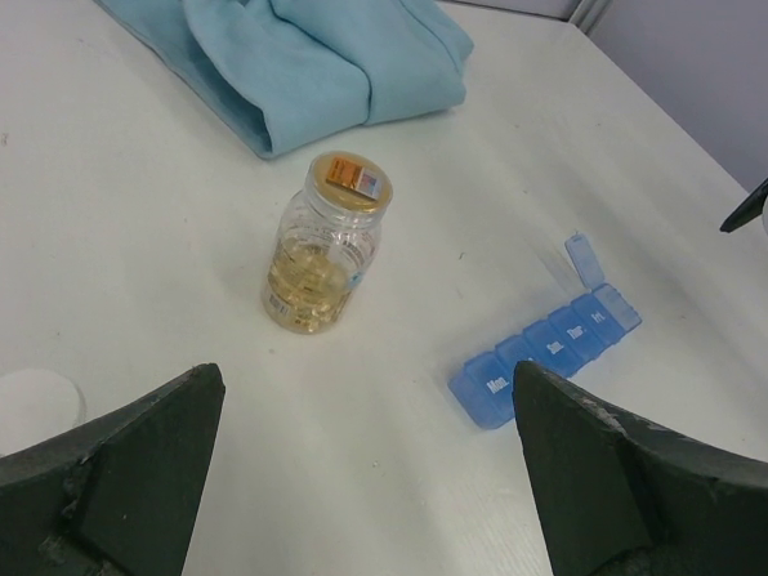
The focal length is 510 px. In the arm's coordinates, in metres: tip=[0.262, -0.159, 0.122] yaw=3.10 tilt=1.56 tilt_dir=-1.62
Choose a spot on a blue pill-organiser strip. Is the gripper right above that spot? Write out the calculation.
Blue pill-organiser strip: pixel (570, 338)
Where the gripper would land: (290, 494)
Offset right in the image: about 0.168 m
Offset up in the image: about 0.108 m
Image right, in the arm's axes = (cos(yaw), sin(yaw)) = (cos(3.10), sin(3.10)) = (-0.999, 0.042)
Image up, in the arm's axes = (-sin(yaw), cos(yaw)) = (-0.042, -0.999)
Move = offset right * image right + offset up * image up = 0.168 * (-0.999, 0.042) + 0.108 * (-0.042, -0.999) = (-0.172, -0.101) m
Target = tip + move = (0.262, -0.159) + (-0.172, -0.101) = (0.090, -0.260) m
Length of the move = sqrt((-0.172)^2 + (-0.101)^2) = 0.199 m
Lined up (within 0.02 m)? 0.199 >= 0.02, so no
